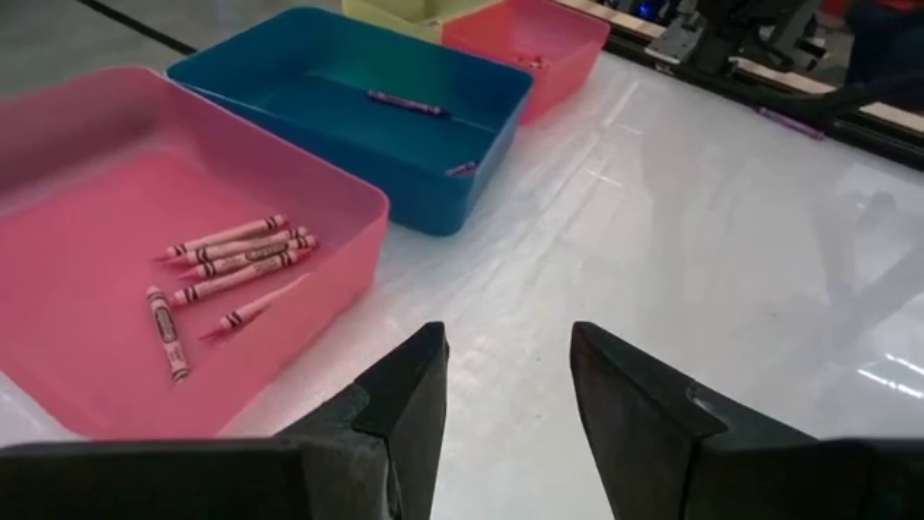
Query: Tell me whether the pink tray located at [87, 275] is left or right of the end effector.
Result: left
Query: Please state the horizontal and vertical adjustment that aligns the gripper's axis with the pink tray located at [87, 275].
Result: 9.9 in left, 2.0 in down
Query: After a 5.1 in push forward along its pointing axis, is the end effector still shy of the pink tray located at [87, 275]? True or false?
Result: true
